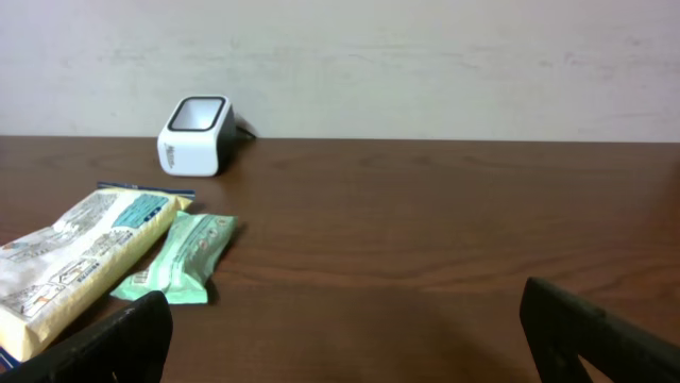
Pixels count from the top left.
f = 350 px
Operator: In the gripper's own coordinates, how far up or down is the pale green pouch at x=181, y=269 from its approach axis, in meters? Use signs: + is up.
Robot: -0.107
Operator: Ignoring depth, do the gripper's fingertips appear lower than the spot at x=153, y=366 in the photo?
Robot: no
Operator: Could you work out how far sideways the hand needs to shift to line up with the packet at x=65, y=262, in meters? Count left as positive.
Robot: +0.233
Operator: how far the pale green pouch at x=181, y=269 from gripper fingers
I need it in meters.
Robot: 0.232
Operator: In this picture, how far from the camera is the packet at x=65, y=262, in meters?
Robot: 0.291
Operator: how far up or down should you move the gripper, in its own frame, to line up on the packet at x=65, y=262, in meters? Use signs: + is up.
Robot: -0.106
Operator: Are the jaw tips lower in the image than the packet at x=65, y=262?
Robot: yes
